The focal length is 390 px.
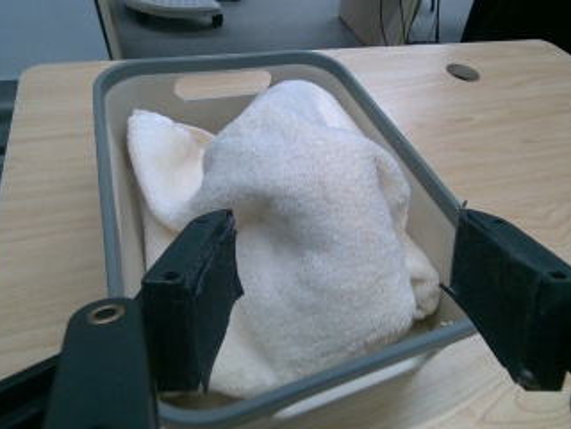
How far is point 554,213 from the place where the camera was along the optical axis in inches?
14.20

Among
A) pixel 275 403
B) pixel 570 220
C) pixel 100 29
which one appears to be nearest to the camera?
pixel 275 403

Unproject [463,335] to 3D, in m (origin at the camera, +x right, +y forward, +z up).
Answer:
(0.084, 0.178, -0.057)

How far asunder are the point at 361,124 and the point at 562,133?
0.325 metres

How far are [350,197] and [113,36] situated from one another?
1.414 metres

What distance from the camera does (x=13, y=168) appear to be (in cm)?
33.9

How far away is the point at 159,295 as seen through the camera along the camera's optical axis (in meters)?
0.070

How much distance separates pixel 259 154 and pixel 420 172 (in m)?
0.116

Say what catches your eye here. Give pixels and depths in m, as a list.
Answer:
- towel (302,233): 0.185 m
- tray (106,179): 0.215 m

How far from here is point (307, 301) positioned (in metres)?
0.181

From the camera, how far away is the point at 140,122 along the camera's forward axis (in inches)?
11.64

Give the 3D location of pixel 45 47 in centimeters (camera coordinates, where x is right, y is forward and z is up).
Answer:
(-76.6, 127.3, 53.5)

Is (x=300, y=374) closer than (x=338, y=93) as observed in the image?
Yes

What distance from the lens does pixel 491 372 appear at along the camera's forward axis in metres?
0.252

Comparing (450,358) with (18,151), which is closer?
(450,358)

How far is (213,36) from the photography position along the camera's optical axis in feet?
5.761

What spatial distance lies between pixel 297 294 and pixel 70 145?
0.949 feet

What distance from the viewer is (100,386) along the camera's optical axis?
0.173ft
